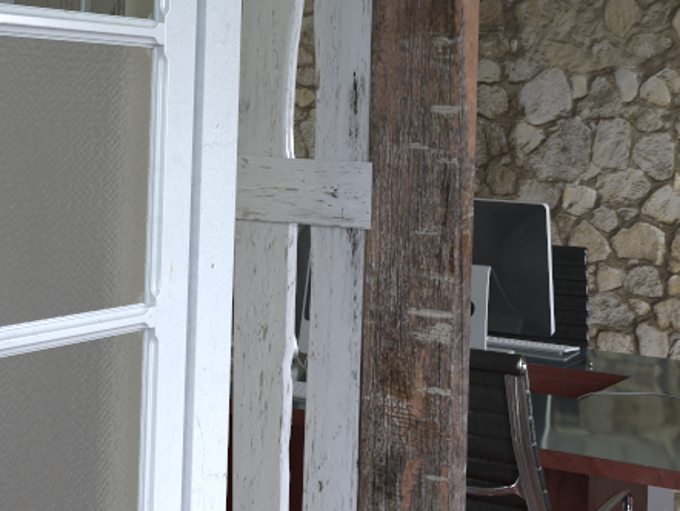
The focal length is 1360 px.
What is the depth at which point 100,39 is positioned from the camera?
196 cm

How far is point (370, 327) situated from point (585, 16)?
307cm

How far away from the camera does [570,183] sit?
5.29 meters

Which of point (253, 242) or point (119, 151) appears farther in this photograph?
point (253, 242)

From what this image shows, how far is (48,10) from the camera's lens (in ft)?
6.14

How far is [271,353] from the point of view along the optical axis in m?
2.58

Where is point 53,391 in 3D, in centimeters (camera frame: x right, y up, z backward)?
(-40, -19, -196)

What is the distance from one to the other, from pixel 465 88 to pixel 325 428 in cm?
67

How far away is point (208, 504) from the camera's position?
2255 millimetres

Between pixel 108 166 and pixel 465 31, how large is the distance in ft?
2.25

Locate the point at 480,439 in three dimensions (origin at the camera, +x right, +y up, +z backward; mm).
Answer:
(281, -363, -2774)

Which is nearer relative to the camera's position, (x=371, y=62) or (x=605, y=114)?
(x=371, y=62)

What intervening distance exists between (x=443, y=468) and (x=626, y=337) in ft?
9.74

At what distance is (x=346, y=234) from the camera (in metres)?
2.47

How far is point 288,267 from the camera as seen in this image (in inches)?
100

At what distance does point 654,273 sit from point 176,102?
3.38 meters

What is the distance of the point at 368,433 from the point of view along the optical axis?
247cm

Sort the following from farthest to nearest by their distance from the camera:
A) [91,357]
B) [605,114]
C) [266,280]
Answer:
1. [605,114]
2. [266,280]
3. [91,357]

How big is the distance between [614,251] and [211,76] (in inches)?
131

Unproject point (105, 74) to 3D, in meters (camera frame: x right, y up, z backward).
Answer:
(-0.34, 0.26, -1.98)

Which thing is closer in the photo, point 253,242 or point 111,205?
point 111,205

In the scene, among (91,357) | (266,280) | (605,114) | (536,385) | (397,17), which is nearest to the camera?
(91,357)

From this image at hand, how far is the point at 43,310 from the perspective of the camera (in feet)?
6.32
